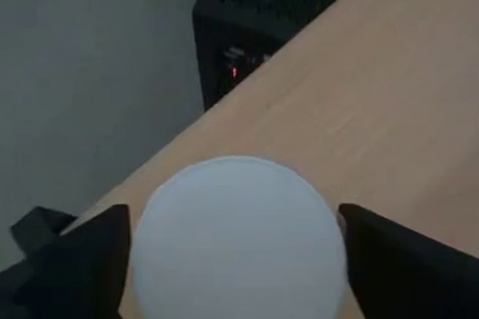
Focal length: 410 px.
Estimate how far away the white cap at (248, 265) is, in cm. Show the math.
Actual size ~ 4.2 cm
Edge pixels: (134, 271), (345, 261)
Size in the image = sqrt((345 - 134)**2 + (271 - 261)**2) = 211 px
Depth = focal length * actual size / size in the image = 410 * 4.2 / 211 = 8.2 cm
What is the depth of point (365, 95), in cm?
15.4
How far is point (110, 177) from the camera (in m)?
1.16
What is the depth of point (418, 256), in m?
0.07
